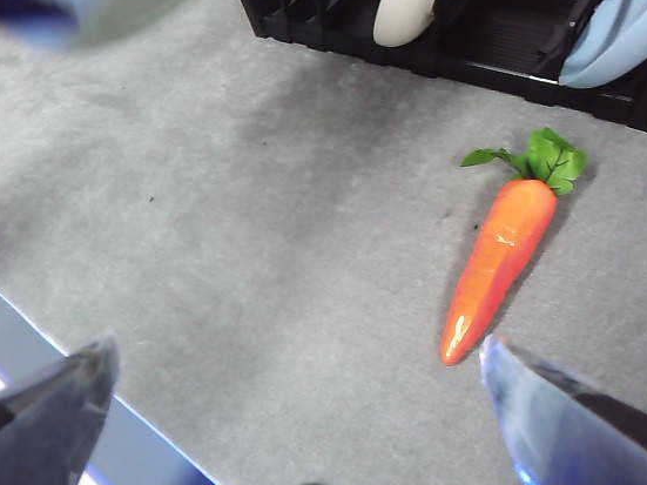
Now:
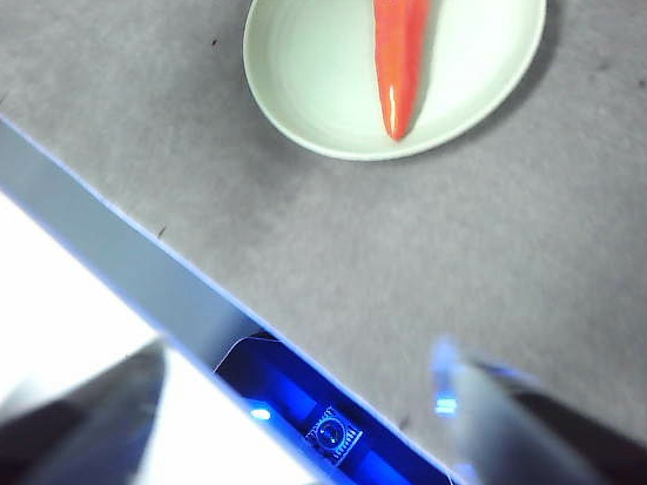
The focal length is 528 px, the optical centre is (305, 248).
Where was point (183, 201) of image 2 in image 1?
[112, 330]
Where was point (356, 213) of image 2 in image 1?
[259, 335]
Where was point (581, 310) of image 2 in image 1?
[440, 413]
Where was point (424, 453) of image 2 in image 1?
out of view
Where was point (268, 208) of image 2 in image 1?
[185, 333]
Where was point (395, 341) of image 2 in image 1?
[286, 450]
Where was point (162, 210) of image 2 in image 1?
[93, 339]
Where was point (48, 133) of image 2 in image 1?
[3, 275]
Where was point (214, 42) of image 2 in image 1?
[153, 200]
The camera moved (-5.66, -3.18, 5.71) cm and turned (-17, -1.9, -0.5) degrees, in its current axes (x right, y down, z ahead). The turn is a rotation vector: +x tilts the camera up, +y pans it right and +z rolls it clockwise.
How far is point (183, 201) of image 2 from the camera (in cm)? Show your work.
Match in image 1: (112, 330)
Lens distortion: small
With the camera's turn undone = (112, 330) rotated by (17, 1.9, 0.5) degrees = (132, 171)
Disparity in x = 132 - 183 = -51 px
Pixels from centre = 132 - 305 = -173 px
Depth = (focal length · move right - pixels from centre · move ahead) / disparity = (528 · (-5.66) - (-173) · 5.71) / (-51) = (-2988.48 - (-987.83)) / (-51) = -2000.65 / (-51) = 39.2 cm
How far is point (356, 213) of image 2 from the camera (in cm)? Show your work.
Match in image 1: (259, 335)
Lens distortion: small
With the camera's turn undone = (259, 335) rotated by (17, 1.9, 0.5) degrees = (277, 177)
Disparity in x = 277 - 356 = -79 px
Pixels from centre = 277 - 305 = -28 px
Depth = (focal length · move right - pixels from centre · move ahead) / disparity = (528 · (-5.66) - (-28) · 5.71) / (-79) = (-2988.48 - (-159.88)) / (-79) = -2828.6 / (-79) = 35.8 cm
